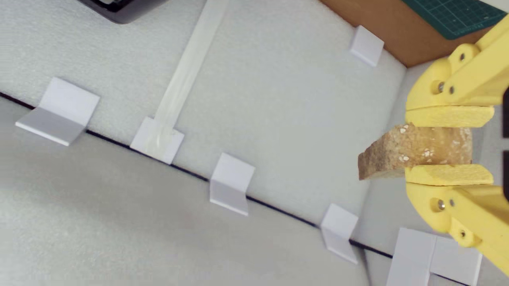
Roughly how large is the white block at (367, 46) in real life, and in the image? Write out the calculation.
Real size ≈ 7.9 cm
Edge pixels: (353, 37), (380, 55)
Size in pixels = sqrt((380 - 353)^2 + (55 - 37)^2) = 32 px
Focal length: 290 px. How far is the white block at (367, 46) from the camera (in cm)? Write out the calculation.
Depth = focal length * real size / size in pixels = 290 * 7.9 / 32 = 71.6 cm
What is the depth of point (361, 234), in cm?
63.5
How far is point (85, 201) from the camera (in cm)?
38.5
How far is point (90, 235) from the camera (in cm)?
36.3
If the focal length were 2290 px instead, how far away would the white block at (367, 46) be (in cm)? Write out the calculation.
Depth = focal length * real size / size in pixels = 2290 * 7.9 / 32 = 565.3 cm
